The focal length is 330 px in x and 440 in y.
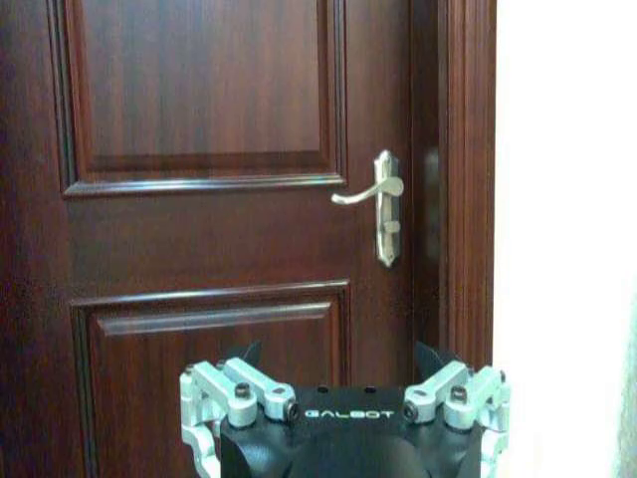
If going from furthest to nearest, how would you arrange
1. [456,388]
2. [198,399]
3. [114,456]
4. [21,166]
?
1. [114,456]
2. [21,166]
3. [198,399]
4. [456,388]

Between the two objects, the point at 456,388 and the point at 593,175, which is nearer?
the point at 456,388

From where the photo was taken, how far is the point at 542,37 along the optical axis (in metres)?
0.469

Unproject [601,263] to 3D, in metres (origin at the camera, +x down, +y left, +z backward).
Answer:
(0.027, -0.423, -0.498)

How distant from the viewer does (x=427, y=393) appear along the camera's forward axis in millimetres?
128

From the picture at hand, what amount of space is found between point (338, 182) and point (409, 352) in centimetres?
25.2

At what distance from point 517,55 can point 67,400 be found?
30.49 inches

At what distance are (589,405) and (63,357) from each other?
2.675ft

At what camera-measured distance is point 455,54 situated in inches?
17.40

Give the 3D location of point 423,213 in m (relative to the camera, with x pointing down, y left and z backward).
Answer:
(-0.031, -0.153, -0.507)

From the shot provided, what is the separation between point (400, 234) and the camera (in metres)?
0.541

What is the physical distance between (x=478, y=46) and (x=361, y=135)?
0.613 ft

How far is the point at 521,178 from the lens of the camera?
47.6cm

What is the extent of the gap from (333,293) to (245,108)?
263 millimetres

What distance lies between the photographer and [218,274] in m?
0.514

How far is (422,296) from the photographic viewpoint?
513 mm

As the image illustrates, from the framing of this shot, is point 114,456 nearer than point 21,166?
No

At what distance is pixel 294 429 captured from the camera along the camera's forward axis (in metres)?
0.123

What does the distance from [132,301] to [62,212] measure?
139mm

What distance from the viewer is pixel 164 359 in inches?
20.15

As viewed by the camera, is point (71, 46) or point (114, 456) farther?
point (114, 456)

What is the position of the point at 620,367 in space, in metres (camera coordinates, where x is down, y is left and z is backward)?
(0.151, -0.463, -0.512)

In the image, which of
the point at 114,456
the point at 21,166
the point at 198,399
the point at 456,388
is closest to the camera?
the point at 456,388
